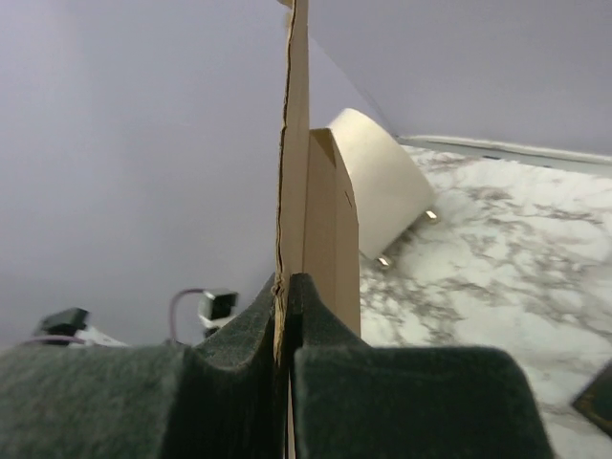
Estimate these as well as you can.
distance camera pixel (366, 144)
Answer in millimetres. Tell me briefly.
Pixel (366, 144) appears at a camera distance of 604 millimetres.
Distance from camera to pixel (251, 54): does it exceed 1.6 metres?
nope
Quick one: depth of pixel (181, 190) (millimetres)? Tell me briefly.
Relative to the camera, pixel (181, 190) sits at a depth of 887 millimetres.
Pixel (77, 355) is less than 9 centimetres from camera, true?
yep
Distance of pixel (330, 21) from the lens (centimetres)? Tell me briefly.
The camera sees pixel (330, 21) at a depth of 80.9 centimetres.
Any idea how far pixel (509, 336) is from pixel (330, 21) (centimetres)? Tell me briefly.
Measured in 3D, the distance from pixel (509, 336) to pixel (330, 21) is 70.6 centimetres.
